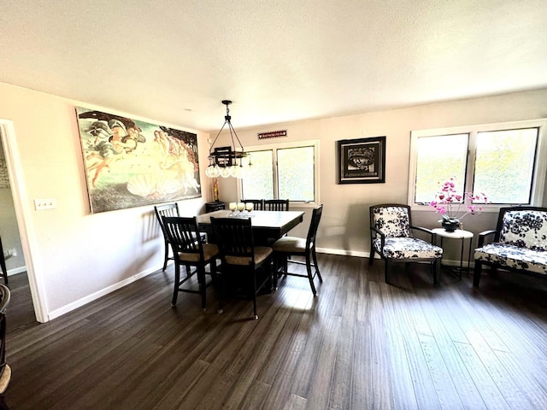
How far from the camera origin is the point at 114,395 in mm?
1496

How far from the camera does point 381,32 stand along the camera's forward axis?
59.1 inches

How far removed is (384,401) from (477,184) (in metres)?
3.19

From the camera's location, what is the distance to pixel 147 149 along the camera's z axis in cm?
335

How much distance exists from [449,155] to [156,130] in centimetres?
443

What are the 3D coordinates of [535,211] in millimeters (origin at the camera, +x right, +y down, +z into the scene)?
(3279, 80, 2783)

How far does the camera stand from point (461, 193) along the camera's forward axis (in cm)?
322

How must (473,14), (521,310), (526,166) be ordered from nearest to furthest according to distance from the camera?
(473,14)
(521,310)
(526,166)

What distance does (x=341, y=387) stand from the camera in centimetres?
149

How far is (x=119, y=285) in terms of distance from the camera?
3.01 meters

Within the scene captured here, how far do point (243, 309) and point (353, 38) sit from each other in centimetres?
262

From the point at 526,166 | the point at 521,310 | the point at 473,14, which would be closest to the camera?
the point at 473,14

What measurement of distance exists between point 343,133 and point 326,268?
7.26ft

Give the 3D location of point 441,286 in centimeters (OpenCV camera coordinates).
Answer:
(209, 102, 277)

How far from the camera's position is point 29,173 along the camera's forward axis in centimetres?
220

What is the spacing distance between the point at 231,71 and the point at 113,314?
278 cm

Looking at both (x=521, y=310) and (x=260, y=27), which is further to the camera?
(x=521, y=310)

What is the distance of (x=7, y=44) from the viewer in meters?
1.48

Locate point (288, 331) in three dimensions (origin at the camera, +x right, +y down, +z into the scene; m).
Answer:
(0.14, 1.17, 2.05)

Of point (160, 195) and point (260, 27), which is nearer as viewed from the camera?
point (260, 27)

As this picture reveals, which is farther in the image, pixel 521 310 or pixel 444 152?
pixel 444 152

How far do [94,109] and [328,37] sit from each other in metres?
2.81

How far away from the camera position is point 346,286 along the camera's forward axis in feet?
9.28
